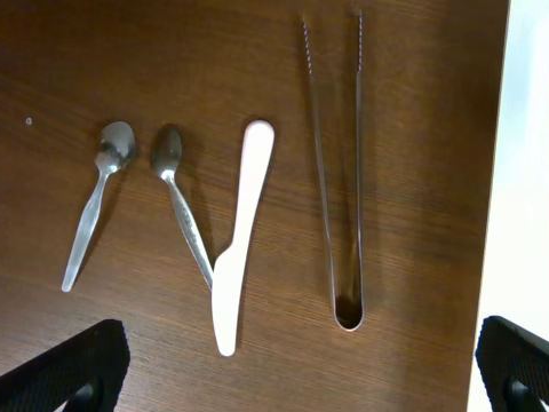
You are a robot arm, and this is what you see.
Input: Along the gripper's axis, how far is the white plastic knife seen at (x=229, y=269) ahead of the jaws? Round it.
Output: Approximately 16 cm
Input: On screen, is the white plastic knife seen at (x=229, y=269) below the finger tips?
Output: No
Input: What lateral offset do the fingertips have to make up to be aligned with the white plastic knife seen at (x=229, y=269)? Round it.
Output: Left by 6 cm
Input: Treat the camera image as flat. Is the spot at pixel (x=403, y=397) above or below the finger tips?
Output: Below
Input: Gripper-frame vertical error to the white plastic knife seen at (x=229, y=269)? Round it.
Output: Down by 9 cm
